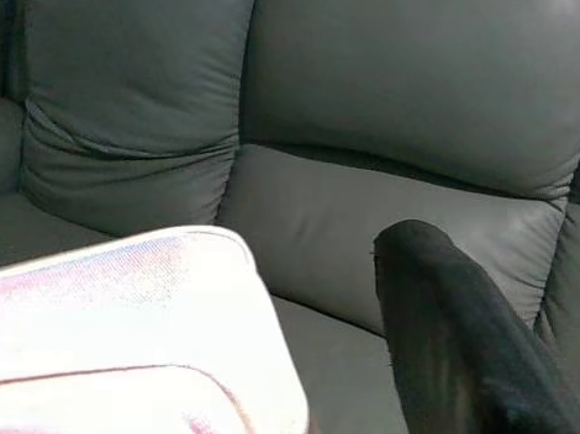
Would you say pixel column 165, row 6 is behind pixel column 30, row 99, depth-wise, from the camera's view? Answer yes or no.
no
I'd like the distance from the camera to pixel column 523, row 95.
62.3 centimeters
From pixel column 523, row 95, how far is pixel column 165, row 6?
55.5 centimeters
From this vantage point, how far off is pixel column 4, row 85?
106.2 centimeters
